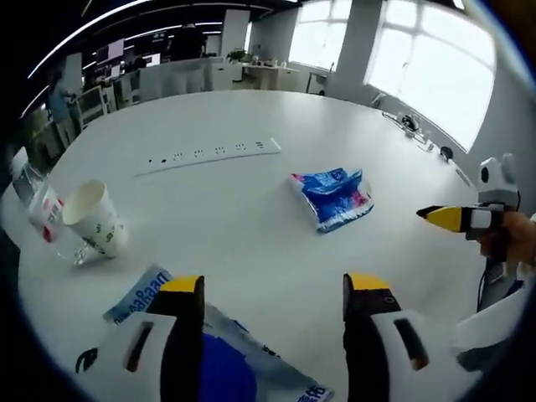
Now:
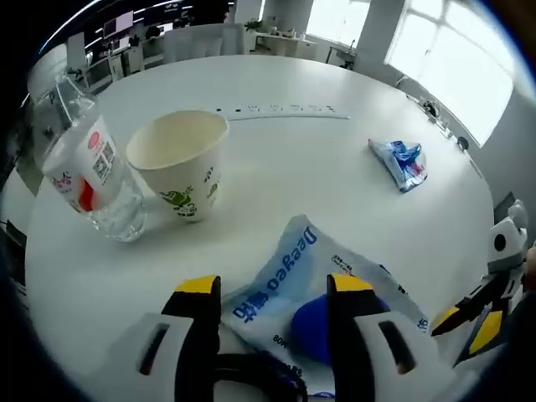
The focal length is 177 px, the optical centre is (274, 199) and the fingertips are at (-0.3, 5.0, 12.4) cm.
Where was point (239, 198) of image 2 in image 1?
[138, 243]
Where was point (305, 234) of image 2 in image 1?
[158, 277]
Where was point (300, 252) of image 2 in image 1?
[154, 291]
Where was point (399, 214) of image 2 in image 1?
[305, 261]
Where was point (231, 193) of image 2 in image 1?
[136, 238]
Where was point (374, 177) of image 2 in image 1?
[287, 218]
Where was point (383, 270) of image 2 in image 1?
[238, 326]
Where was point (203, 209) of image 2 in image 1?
[111, 250]
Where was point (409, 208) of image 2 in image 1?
[329, 252]
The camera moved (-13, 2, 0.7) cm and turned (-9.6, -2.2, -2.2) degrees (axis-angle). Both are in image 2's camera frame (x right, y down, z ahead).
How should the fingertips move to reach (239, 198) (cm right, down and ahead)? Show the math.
Same point in image 1: (138, 243)
Lens distortion: too large to triangulate
Estimated depth ≈ 17.5 cm
Right of the camera = (x - centre x) * depth / focal length = (239 - 274) * 17.5 / 177 = -3.5 cm
Down from the camera = (y - centre y) * depth / focal length = (198 - 199) * 17.5 / 177 = -0.1 cm
From the fingertips = (right, down, depth) - fingertips = (-3.5, -0.1, 17.5) - (-0.3, 5.0, 12.4) = (-3.2, -5.1, 5.1) cm
Between the fingers? no
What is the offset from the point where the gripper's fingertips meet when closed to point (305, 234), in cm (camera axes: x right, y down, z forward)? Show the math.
Same point in image 1: (158, 277)
Lens distortion: too large to triangulate
Estimated depth ≈ 13.6 cm
Right of the camera = (x - centre x) * depth / focal length = (305 - 274) * 13.6 / 177 = 2.4 cm
Down from the camera = (y - centre y) * depth / focal length = (234 - 199) * 13.6 / 177 = 2.7 cm
From the fingertips = (right, down, depth) - fingertips = (2.4, 2.7, 13.6) - (-0.3, 5.0, 12.4) = (2.7, -2.3, 1.2) cm
Between the fingers? no
